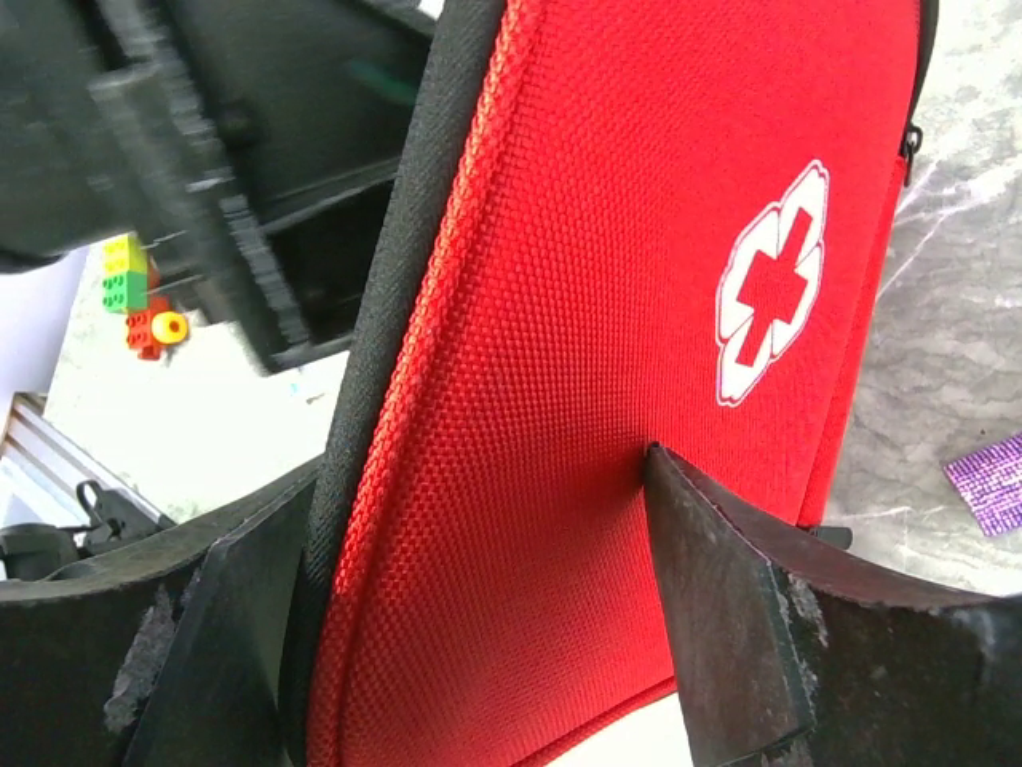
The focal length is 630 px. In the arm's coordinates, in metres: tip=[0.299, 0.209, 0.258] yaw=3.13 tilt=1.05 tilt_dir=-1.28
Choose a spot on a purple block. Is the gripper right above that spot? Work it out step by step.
Purple block: at (987, 475)
Where the gripper would land: (712, 449)
Gap right in the image ≈ 0.127 m
Gap up in the image ≈ -0.012 m
Image right, in the arm's axes = (cos(yaw), sin(yaw)) = (cos(3.13), sin(3.13)) = (-1.000, 0.012)
Image up, in the arm's axes = (-sin(yaw), cos(yaw)) = (-0.012, -1.000)
Move = gap right × image right + gap up × image up = 0.127 × (-1.000, 0.012) + (-0.012) × (-0.012, -1.000) = (-0.127, 0.014) m
New position = tip + move = (0.299, 0.209) + (-0.127, 0.014) = (0.172, 0.223) m
Distance to move = √((-0.127)² + 0.014²) = 0.128 m
Lined up (within 0.02 m)? 0.128 ≥ 0.02, so no
